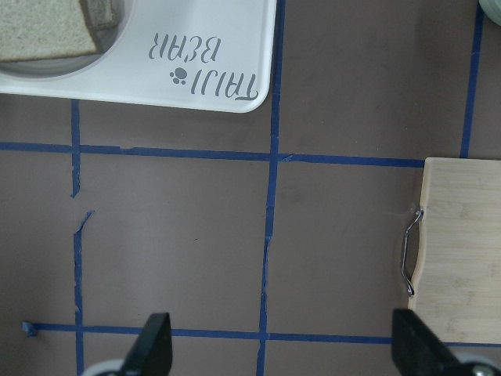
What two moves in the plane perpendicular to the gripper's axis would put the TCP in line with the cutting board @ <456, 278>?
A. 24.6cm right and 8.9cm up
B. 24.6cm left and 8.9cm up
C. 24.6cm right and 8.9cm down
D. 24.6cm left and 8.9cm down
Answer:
C
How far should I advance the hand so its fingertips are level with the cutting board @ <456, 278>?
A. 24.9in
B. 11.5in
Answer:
B
